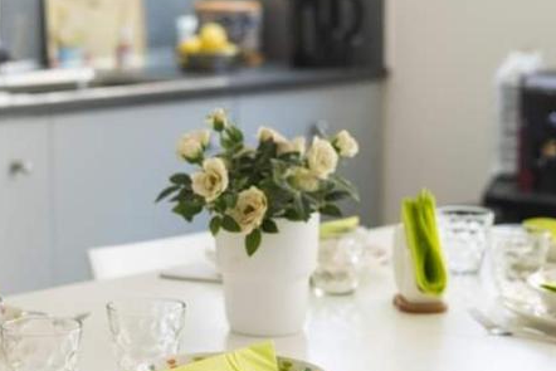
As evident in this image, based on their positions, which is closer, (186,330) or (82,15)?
(186,330)

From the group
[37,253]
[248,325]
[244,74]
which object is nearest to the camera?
[248,325]

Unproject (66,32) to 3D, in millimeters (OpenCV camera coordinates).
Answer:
(-613, -445, 4993)

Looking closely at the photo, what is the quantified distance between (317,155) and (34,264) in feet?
6.24

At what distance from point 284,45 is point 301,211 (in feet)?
9.98

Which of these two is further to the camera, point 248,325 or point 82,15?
point 82,15

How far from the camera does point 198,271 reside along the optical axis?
111 inches

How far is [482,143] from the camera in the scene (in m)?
4.89

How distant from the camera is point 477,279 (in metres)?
2.82

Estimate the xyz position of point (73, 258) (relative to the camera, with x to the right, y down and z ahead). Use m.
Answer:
(-0.49, 0.18, 4.17)

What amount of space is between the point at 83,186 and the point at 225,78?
2.07 feet

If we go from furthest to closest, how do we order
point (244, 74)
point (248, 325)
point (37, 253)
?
point (244, 74), point (37, 253), point (248, 325)

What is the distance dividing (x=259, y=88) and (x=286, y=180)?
231 cm

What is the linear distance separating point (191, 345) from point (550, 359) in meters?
0.48

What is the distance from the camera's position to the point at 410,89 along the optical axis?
5.05 m

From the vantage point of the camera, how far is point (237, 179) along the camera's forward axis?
2.32 metres

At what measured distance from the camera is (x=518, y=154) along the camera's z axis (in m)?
4.39

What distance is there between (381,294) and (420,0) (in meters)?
2.42

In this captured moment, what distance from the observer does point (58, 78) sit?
4841mm

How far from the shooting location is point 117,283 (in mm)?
2761

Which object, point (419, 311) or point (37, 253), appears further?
point (37, 253)

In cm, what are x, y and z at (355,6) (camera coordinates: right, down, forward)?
(22, -52, 507)

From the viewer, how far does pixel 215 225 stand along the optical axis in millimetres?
2336
